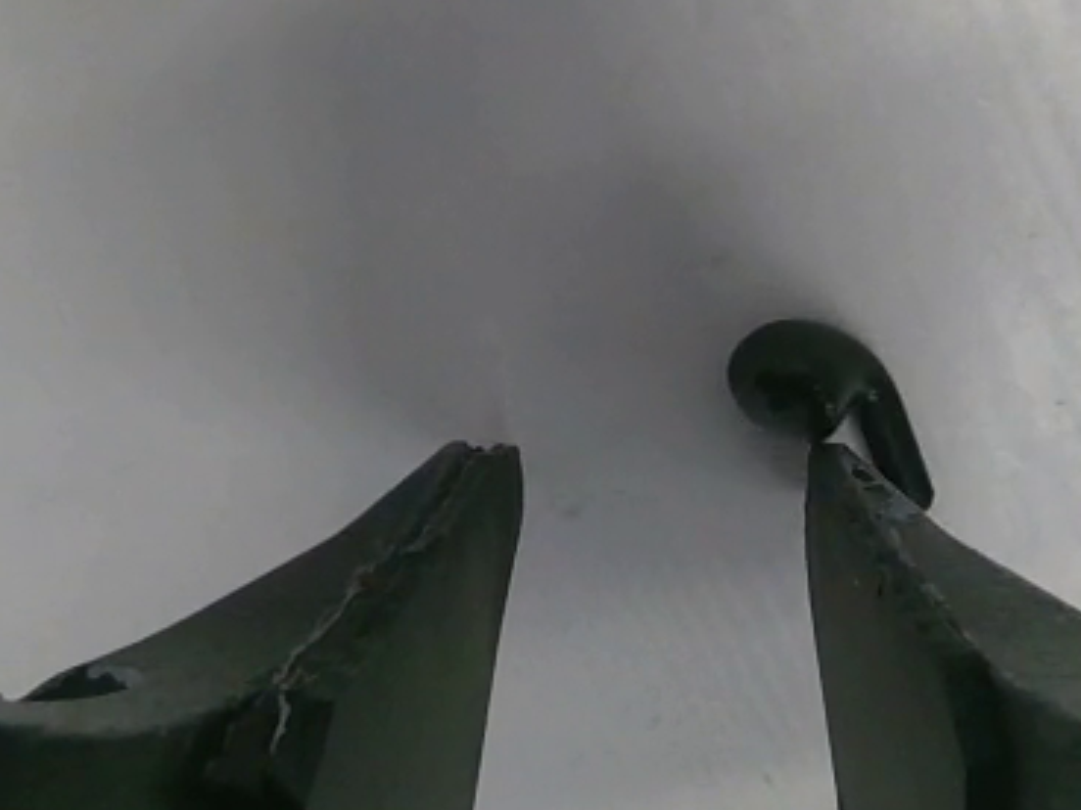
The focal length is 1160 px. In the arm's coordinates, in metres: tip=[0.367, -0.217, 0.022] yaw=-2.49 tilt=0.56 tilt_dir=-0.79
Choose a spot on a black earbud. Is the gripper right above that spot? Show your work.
Black earbud: pixel (803, 374)
Going straight down, the gripper lands at: (652, 456)
Gap right in the image: about 0.019 m
Gap up in the image: about 0.015 m
Image right, in the arm's axes = (cos(yaw), sin(yaw)) = (cos(-2.49), sin(-2.49)) = (-0.795, -0.606)
Image up, in the arm's axes = (-sin(yaw), cos(yaw)) = (0.606, -0.795)
Move = gap right * image right + gap up * image up = 0.019 * (-0.795, -0.606) + 0.015 * (0.606, -0.795) = (-0.006, -0.023) m
Goal = tip + move = (0.367, -0.217) + (-0.006, -0.023) = (0.361, -0.240) m
Distance to move = sqrt((-0.006)^2 + (-0.023)^2) = 0.024 m
Lined up (within 0.02 m)? 0.024 >= 0.02, so no
